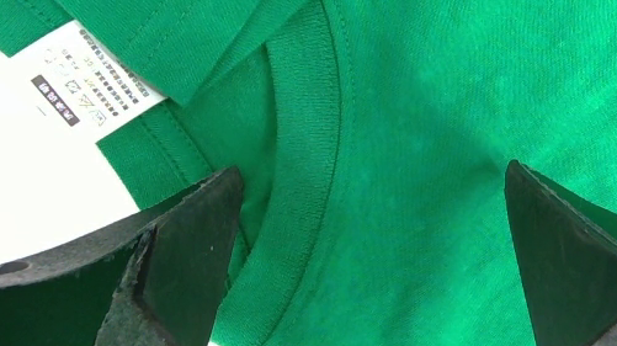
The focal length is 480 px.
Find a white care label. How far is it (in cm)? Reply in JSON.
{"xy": [83, 88], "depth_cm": 13.8}
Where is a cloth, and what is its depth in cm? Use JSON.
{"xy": [376, 11], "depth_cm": 13.7}
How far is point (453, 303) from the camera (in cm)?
16.7
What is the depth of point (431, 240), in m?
0.16
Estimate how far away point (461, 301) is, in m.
0.17
